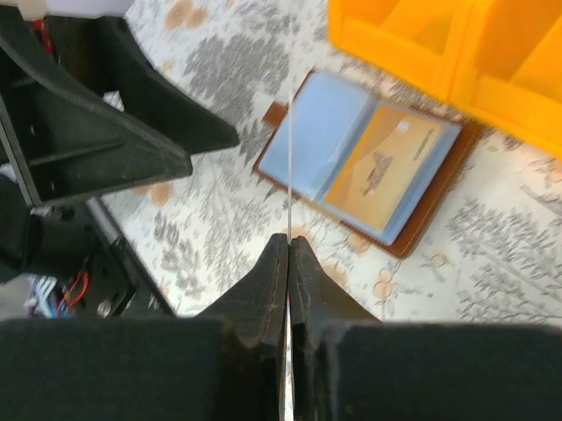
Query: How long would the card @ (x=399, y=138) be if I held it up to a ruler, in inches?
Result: 3.4 in
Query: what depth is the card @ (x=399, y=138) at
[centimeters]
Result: 31.3 cm
